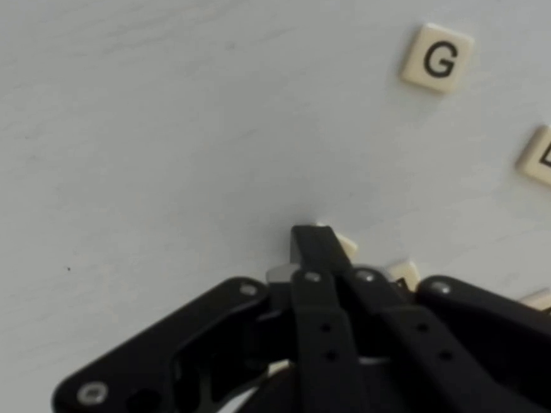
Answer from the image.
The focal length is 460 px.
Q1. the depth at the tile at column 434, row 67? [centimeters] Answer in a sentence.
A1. The tile at column 434, row 67 has a depth from the camera of 15.4 centimeters.

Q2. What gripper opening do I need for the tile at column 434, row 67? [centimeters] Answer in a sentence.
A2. Side to side, the width of the tile at column 434, row 67 is about 2.0 centimeters.

